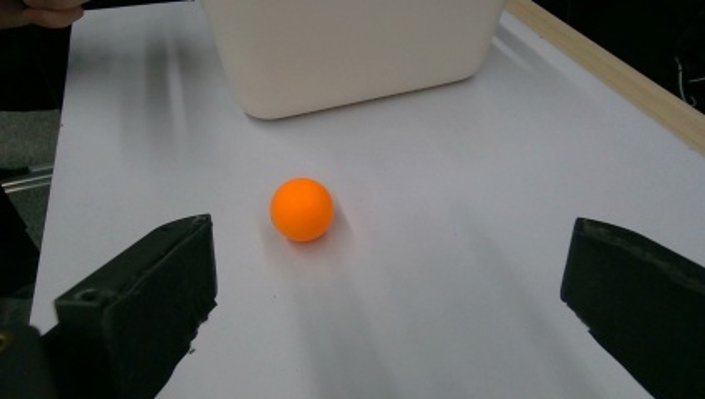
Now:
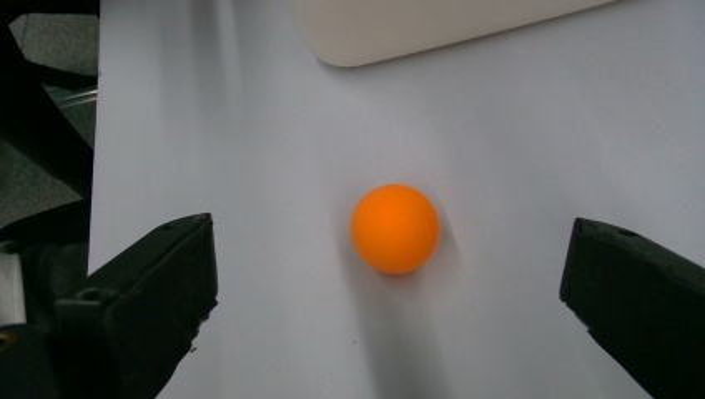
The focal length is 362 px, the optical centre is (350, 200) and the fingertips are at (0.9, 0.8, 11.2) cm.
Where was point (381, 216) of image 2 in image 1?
[291, 197]
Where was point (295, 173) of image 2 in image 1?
[229, 187]
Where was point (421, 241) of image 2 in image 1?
[321, 215]
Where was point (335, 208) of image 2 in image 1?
[260, 209]
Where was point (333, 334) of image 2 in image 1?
[259, 292]
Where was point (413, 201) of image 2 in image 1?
[314, 188]
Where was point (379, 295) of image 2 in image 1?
[294, 260]
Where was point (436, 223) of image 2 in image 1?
[332, 204]
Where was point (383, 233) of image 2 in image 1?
[293, 209]
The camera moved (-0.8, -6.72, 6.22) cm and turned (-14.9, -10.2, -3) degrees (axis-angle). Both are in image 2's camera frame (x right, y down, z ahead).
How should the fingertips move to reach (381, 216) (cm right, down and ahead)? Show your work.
Match in image 1: (291, 197)
Lens distortion: small
Corrected for the turn = (291, 197) rotated by (14.9, 10.2, 3) degrees = (358, 99)
Shift in y = 99 − 216 = -117 px
Pixels from centre = 99 − 200 = -101 px
Depth = (focal length × move down − pixels from centre × move ahead) / shift = (362 × (-6.72) − (-101) × 6.22) / (-117) = (-2432.64 − (-628.22)) / (-117) = -1804.42 / (-117) = 15.4 cm
Right of the camera = (x − centre x) × depth / focal length = (381 − 350) × 15.4 / 362 = 1.3 cm
Down from the camera = (y − centre y) × depth / focal length = (216 − 200) × 15.4 / 362 = 0.7 cm
Offset = (right, down, depth) − fingertips = (1.3, 0.7, 15.4) − (0.9, 0.8, 11.2) = (0.4, -0.1, 4.2) cm
If I closed now, would that point be between the fingertips? no
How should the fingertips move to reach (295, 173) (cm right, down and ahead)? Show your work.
Match in image 1: (229, 187)
Lens distortion: small
Corrected for the turn = (229, 187) rotated by (14.9, 10.2, 3) degrees = (297, 87)
Shift in y = 87 − 173 = -86 px
Pixels from centre = 87 − 200 = -113 px
Depth = (focal length × move down − pixels from centre × move ahead) / shift = (362 × (-6.72) − (-113) × 6.22) / (-86) = (-2432.64 − (-702.86)) / (-86) = -1729.78 / (-86) = 20.1 cm
Right of the camera = (x − centre x) × depth / focal length = (295 − 350) × 20.1 / 362 = -3.1 cm
Down from the camera = (y − centre y) × depth / focal length = (173 − 200) × 20.1 / 362 = -1.5 cm
Offset = (right, down, depth) − fingertips = (-3.1, -1.5, 20.1) − (0.9, 0.8, 11.2) = (-4.0, -2.3, 8.9) cm
If I closed now, would that point be between the fingertips? no
